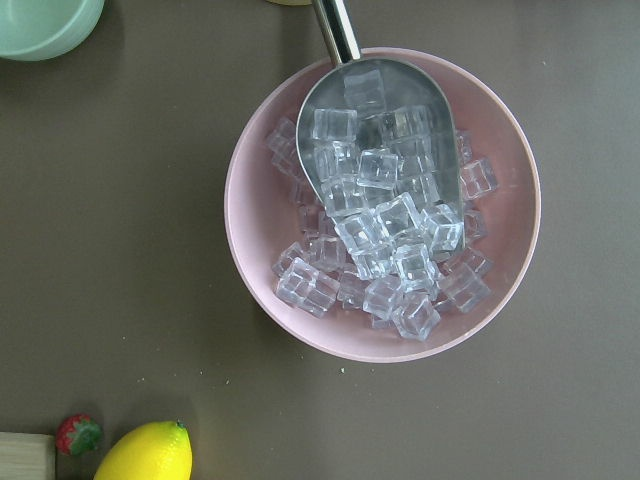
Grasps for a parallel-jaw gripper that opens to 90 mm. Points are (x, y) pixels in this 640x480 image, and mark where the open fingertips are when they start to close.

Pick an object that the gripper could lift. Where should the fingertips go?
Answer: [[66, 404], [104, 459]]

